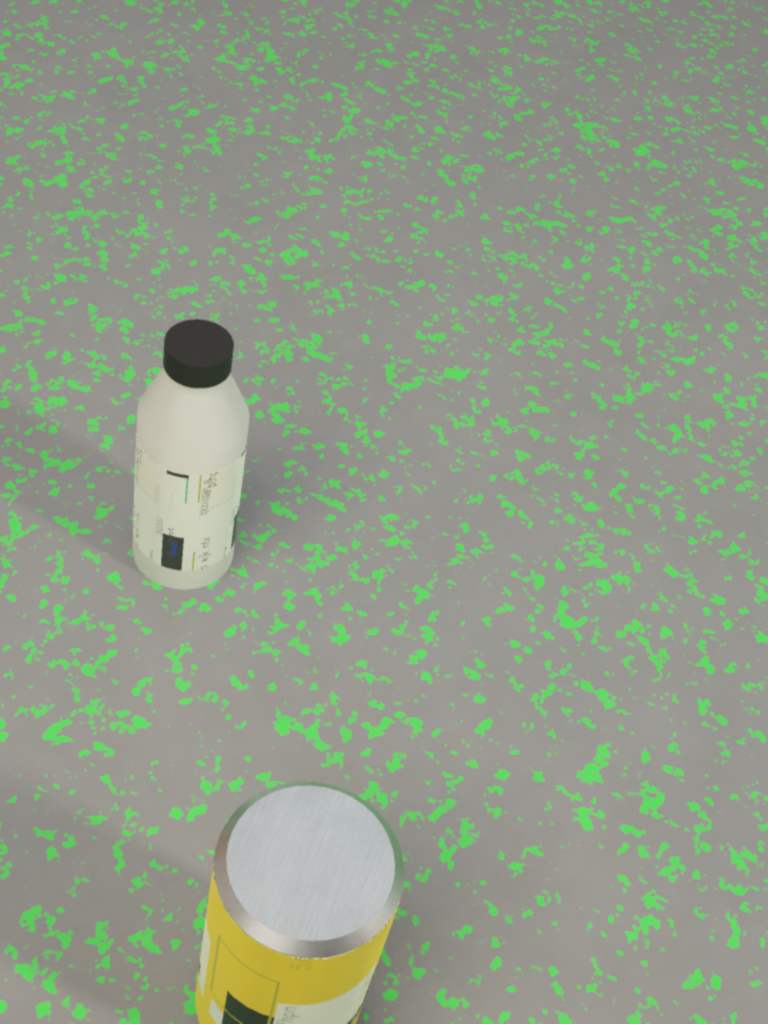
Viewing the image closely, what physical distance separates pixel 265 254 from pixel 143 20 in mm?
264

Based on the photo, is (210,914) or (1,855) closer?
(210,914)

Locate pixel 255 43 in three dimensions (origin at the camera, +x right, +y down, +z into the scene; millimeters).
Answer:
(-93, -338, 1039)

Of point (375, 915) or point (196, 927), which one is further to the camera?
point (196, 927)

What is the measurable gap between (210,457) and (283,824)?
199 mm

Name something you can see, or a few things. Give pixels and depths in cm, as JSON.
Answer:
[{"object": "can", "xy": [297, 908], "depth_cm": 48.1}]

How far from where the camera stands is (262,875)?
0.487 m

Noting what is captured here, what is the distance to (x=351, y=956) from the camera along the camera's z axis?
0.484 meters

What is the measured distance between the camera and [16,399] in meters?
0.778

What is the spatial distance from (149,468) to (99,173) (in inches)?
13.11

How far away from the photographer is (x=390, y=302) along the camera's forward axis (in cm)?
87.7

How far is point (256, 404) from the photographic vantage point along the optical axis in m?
0.803

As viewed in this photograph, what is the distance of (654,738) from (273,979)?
10.66 inches

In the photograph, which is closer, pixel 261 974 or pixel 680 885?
pixel 261 974

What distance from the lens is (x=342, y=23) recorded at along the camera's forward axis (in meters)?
1.075

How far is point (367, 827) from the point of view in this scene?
1.657 ft

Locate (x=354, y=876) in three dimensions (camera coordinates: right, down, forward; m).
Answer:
(-0.010, 0.124, 0.492)

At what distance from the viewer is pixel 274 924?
47.6 cm
